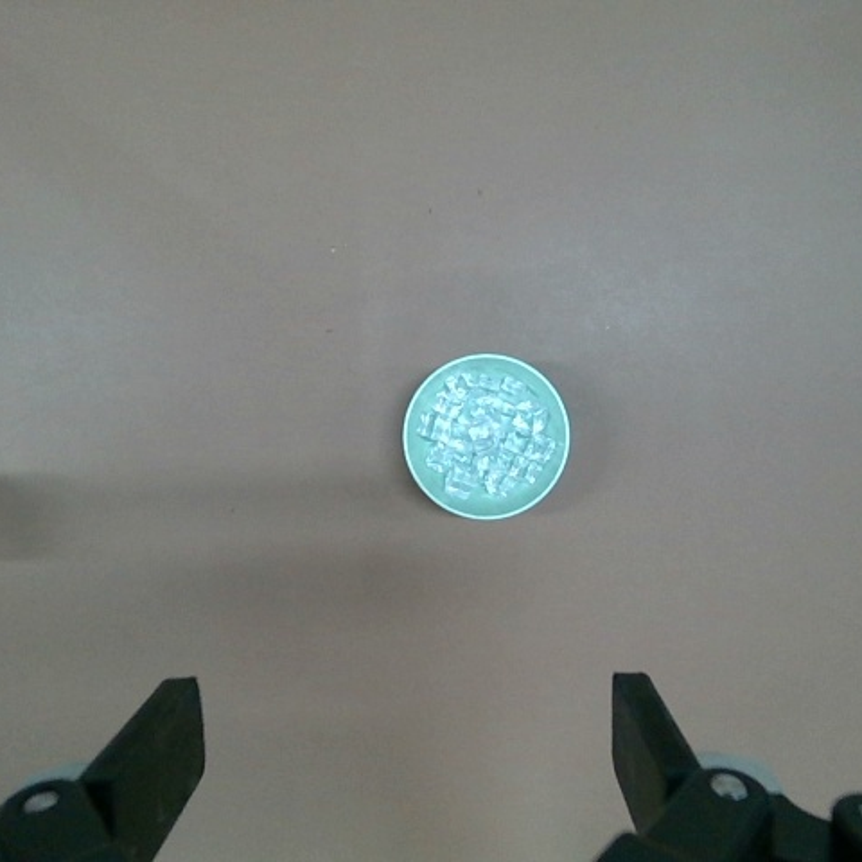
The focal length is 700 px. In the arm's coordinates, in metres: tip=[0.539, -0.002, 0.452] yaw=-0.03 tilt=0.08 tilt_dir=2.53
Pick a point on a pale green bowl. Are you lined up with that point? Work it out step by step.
Pale green bowl: pixel (478, 507)
Where the gripper would land: (471, 468)
Offset right in the picture ≈ 0.006 m
Offset up in the picture ≈ -0.032 m
Picture right, in the arm's axes = (cos(yaw), sin(yaw)) = (cos(-0.03), sin(-0.03)) = (1.000, -0.030)
Picture up, in the arm's axes = (-sin(yaw), cos(yaw)) = (0.030, 1.000)
Move = offset right * picture right + offset up * picture up = 0.006 * (1.000, -0.030) + (-0.032) * (0.030, 1.000) = (0.005, -0.032) m
Goal = tip + move = (0.539, -0.002) + (0.005, -0.032) = (0.544, -0.034) m
Length of the move = sqrt(0.005^2 + (-0.032)^2) = 0.032 m
Lined up (within 0.02 m)? 0.032 >= 0.02, so no
